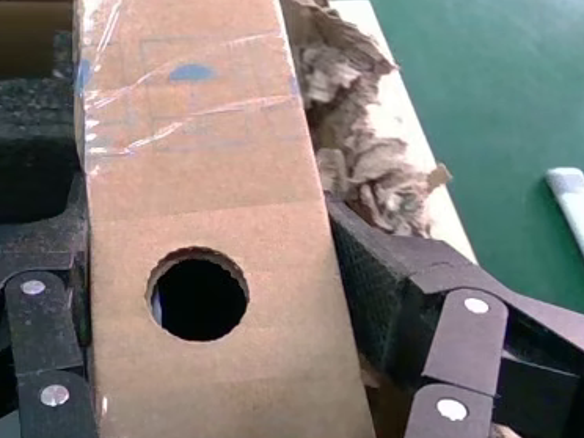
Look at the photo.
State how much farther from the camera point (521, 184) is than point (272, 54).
approx. 126.5 cm
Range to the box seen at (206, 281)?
approx. 14.1 cm
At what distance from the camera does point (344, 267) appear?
approx. 14.3 cm
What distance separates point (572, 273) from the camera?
approx. 136.5 cm
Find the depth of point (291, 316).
approx. 13.1 cm
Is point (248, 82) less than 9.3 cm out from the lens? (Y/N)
N
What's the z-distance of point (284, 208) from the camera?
approx. 14.0 cm
